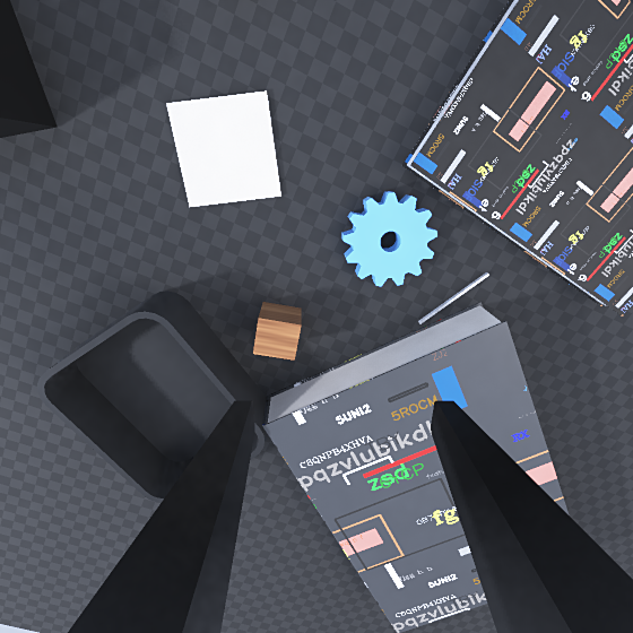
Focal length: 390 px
Distance of the tile at pixel x=225, y=148 from the lens? Roughly is fine. Tell me briefly.
=> 22 cm.
I want to know how far pixel x=213, y=357 is from the camera. Roughly is fine. Tell me briefly.
=> I'd say 24 cm.
The block at pixel x=278, y=330 — depth? Roughly is fine. Tell me briefly.
=> It's about 23 cm away.
How far back from the lens is the gear at pixel x=402, y=246? Roughly is fine. Tell me briefly.
=> The camera is 24 cm from the gear at pixel x=402, y=246.
How much more remote from the camera is pixel x=37, y=624 than pixel x=35, y=332? Roughly is fine. Tell me briefly.
=> That's about 10 cm.
what is distance of the book at pixel x=393, y=459 to the camera
Roughly is fine. Tell me briefly.
=> Maybe 26 cm.
How far away from the viewer does pixel x=153, y=175 sit? Roughly is fine. Tell me briefly.
=> 23 cm from the camera.
